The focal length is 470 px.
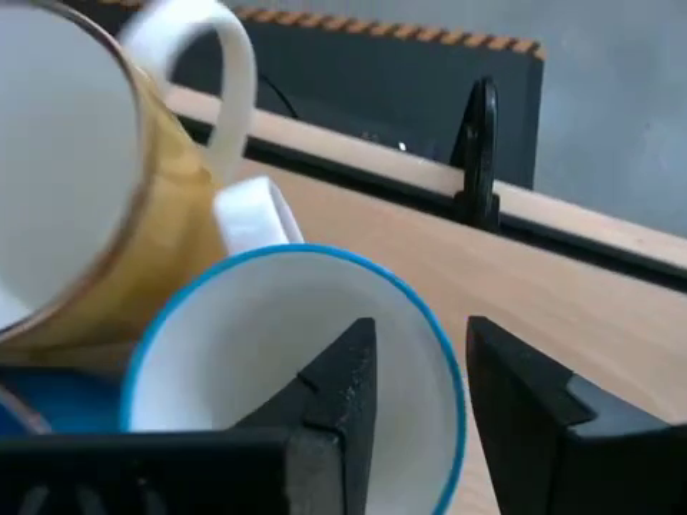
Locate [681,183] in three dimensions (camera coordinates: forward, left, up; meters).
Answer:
(1.099, -0.856, 0.187)

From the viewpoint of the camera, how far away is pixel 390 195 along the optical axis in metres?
0.25

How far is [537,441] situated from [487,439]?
0.02 metres

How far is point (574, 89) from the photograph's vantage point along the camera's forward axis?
117.5cm

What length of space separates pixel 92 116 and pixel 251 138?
0.429 feet

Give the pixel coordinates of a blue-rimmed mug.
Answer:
(289, 359)

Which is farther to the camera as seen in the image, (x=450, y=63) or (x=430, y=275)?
(x=450, y=63)

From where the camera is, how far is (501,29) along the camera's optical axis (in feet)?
4.04

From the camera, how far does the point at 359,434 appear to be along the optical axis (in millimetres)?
73

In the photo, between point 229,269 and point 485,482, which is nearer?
point 229,269

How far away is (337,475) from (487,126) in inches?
8.43

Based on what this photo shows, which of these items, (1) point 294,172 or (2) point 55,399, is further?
(1) point 294,172

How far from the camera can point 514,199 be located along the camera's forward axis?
261mm

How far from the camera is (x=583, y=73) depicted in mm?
1179

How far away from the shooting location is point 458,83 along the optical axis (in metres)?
1.19

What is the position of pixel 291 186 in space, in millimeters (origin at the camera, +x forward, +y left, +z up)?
(240, 26, 36)

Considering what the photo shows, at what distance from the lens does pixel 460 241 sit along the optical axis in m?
0.23

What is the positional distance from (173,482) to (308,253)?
0.08 metres
